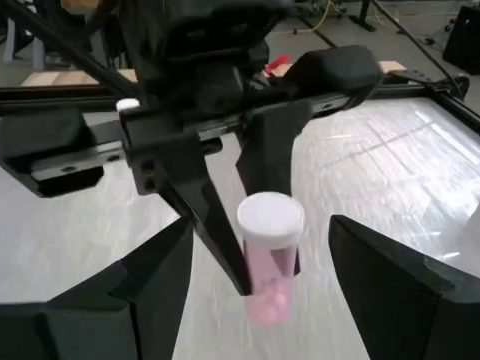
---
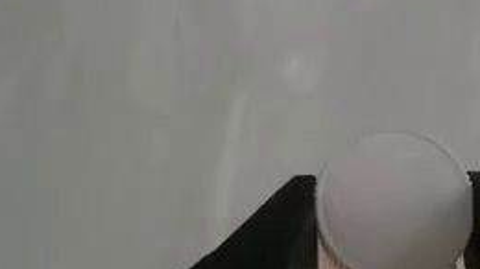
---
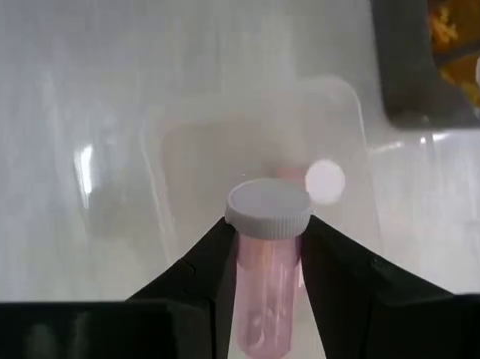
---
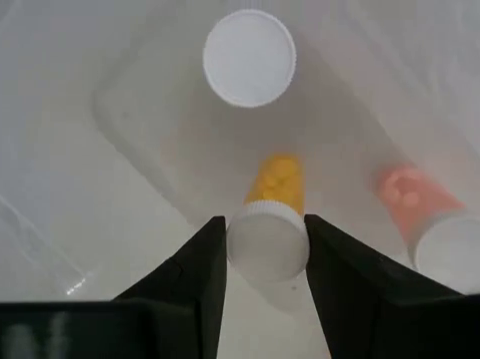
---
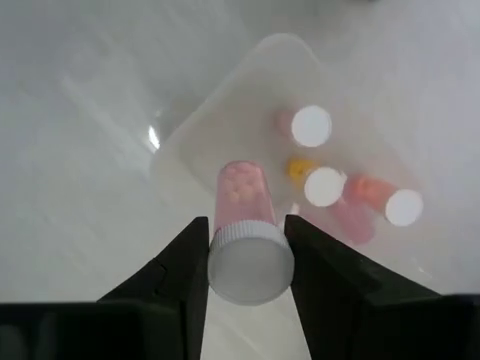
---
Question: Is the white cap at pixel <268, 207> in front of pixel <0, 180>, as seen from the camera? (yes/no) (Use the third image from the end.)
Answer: yes

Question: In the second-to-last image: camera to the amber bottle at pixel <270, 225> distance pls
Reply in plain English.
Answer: Maybe 3.9 in.

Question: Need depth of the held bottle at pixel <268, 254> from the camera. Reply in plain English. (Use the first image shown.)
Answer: The camera is 4.9 in from the held bottle at pixel <268, 254>.

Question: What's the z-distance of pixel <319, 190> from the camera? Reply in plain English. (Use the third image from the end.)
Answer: Roughly 7.5 in.

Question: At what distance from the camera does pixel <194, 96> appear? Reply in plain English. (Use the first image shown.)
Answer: I'd say 5.9 in.

